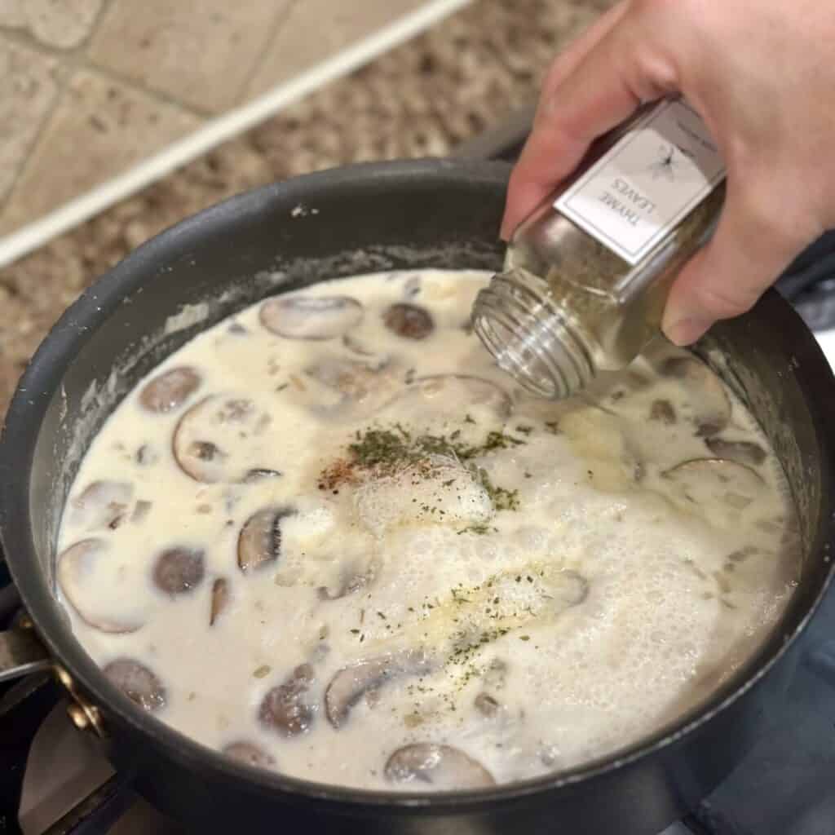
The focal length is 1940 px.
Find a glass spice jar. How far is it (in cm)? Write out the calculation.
Location: (603, 254)
Edges: (515, 377), (700, 121)
Size in pixels = √((700 - 515)² + (377 - 121)²) = 316 px
Physical size ≈ 9.8 cm
Depth = focal length · physical size / size in pixels = 1940 · 9.8 / 316 = 60.2 cm
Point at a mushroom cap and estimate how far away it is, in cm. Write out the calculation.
Location: (437, 766)
Edges: (387, 760), (492, 775)
Size in pixels = √((492 - 387)² + (775 - 760)²) = 106 px
Physical size ≈ 3.2 cm
Depth = focal length · physical size / size in pixels = 1940 · 3.2 / 106 = 58.6 cm
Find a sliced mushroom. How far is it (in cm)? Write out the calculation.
Location: (454, 394)
Edges: (386, 404), (510, 397)
Size in pixels = √((510 - 386)² + (404 - 397)²) = 124 px
Physical size ≈ 4.4 cm
Depth = focal length · physical size / size in pixels = 1940 · 4.4 / 124 = 68.8 cm
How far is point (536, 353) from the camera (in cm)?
62.3
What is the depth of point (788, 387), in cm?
64.7
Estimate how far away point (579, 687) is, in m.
0.60
